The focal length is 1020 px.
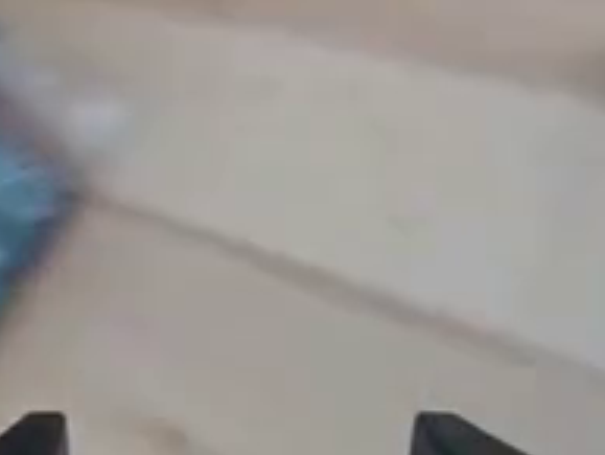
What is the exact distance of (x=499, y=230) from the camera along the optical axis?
202 millimetres

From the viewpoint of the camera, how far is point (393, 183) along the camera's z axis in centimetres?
21.5

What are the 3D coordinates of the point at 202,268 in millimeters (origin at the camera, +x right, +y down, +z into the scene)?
(-24, 10, 239)

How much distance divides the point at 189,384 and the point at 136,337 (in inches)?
0.79

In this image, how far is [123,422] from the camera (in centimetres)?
24.7

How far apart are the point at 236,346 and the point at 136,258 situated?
0.04 metres

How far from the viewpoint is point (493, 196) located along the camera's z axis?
0.20 meters

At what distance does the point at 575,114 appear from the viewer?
19.7 cm

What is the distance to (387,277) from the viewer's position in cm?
21.4

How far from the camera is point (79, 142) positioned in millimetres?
262

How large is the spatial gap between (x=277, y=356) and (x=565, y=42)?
8.6 cm

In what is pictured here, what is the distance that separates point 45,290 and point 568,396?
5.41 inches

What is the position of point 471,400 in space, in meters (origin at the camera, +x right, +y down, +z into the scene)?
(0.032, 0.034, 0.203)

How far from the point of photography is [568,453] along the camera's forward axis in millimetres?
193

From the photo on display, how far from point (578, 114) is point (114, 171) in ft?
0.37

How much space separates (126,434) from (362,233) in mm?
80

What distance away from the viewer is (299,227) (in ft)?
0.74

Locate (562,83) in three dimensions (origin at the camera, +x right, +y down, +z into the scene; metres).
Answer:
(0.047, -0.026, 0.199)
